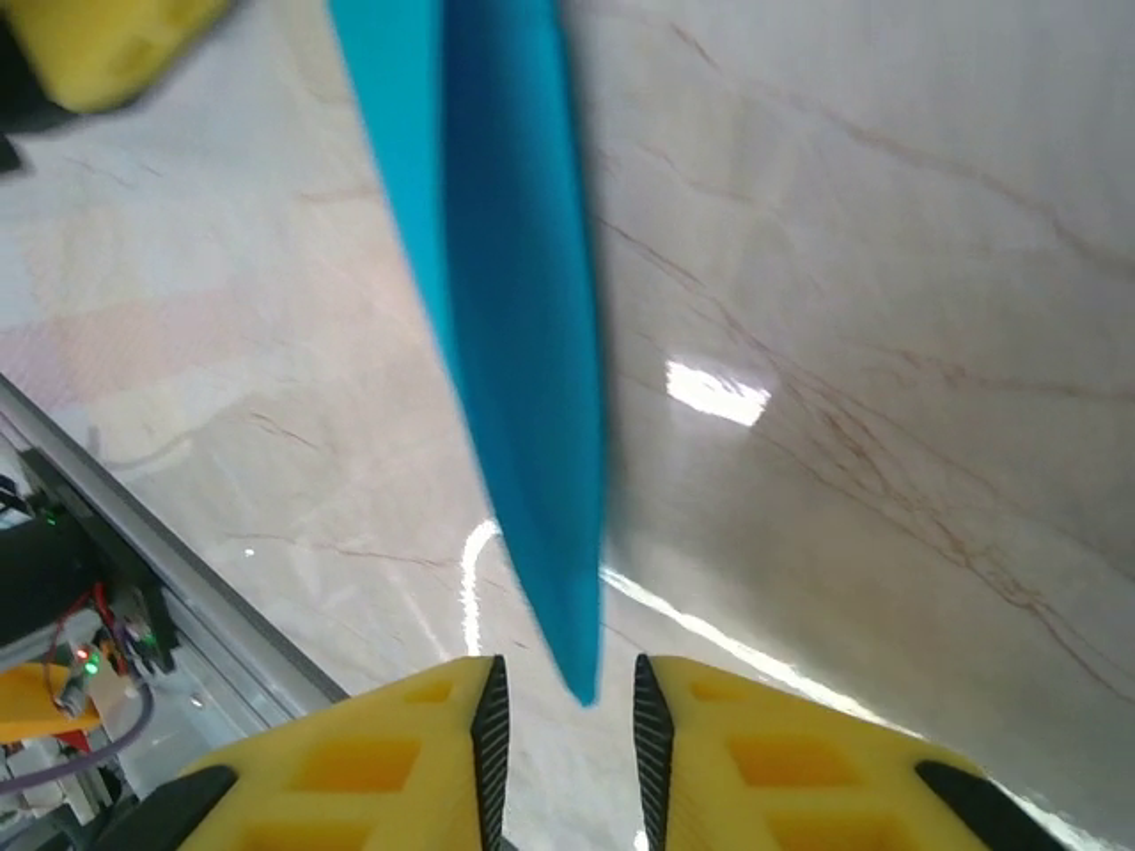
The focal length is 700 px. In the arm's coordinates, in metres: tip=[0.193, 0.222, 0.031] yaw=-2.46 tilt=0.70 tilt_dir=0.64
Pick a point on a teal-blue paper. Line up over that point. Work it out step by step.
Teal-blue paper: pixel (463, 87)
Spot straight below the gripper: (670, 599)
Error right in the image ≈ -0.028 m
Error up in the image ≈ 0.073 m
Image right, in the arm's axes = (cos(yaw), sin(yaw)) = (cos(-2.46), sin(-2.46)) = (-0.777, -0.630)
Image up, in the arm's axes = (-sin(yaw), cos(yaw)) = (0.630, -0.777)
Move = error right × image right + error up × image up = -0.028 × (-0.777, -0.630) + 0.073 × (0.630, -0.777) = (0.068, -0.039) m
New position = tip + move = (0.193, 0.222) + (0.068, -0.039) = (0.261, 0.183) m
Length of the move = √(0.068² + (-0.039)²) = 0.078 m
Already lined up (within 0.02 m)? 0.078 ≥ 0.02, so no
